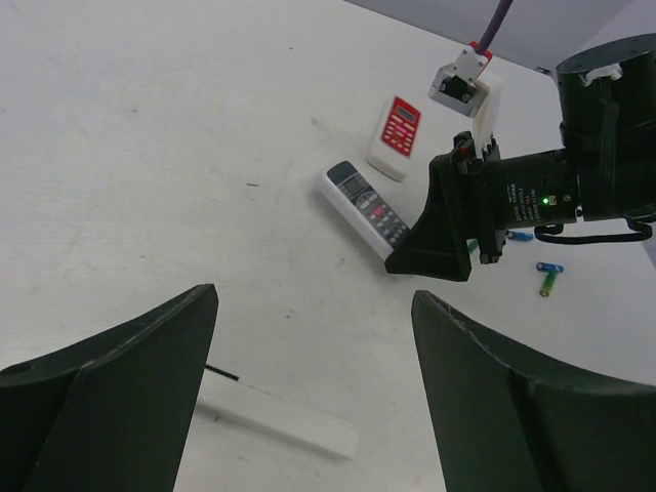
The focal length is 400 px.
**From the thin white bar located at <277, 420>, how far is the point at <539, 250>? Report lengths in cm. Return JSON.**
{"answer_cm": 44.4}

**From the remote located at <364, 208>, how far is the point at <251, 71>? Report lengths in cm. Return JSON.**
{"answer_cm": 21.2}

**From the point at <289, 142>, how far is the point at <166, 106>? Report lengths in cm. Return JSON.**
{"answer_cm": 12.4}

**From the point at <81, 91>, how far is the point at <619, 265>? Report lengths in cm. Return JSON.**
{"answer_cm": 75.6}

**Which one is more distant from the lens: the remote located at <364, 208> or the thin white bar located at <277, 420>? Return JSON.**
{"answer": "remote"}

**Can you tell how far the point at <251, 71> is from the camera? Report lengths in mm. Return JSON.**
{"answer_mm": 448}

